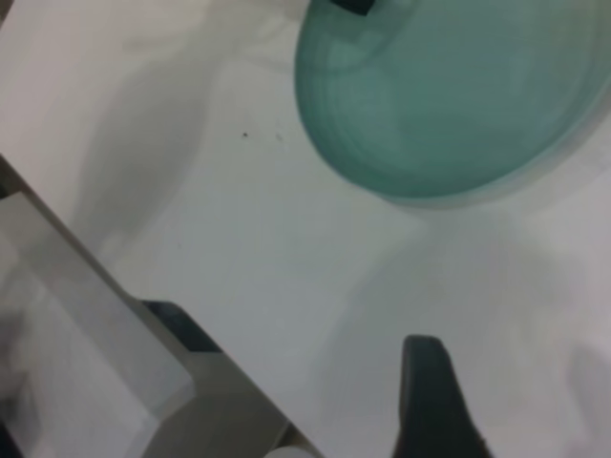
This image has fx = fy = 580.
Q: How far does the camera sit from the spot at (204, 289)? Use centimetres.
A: approximately 42.7 centimetres
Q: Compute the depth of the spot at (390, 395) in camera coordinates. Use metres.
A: approximately 0.335 metres
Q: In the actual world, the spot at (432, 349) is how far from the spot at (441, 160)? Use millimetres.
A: approximately 238 millimetres
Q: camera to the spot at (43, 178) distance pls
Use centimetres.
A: approximately 56.5 centimetres
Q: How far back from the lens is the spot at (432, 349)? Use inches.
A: approximately 4.6 inches
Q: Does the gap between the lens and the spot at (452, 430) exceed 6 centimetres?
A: yes
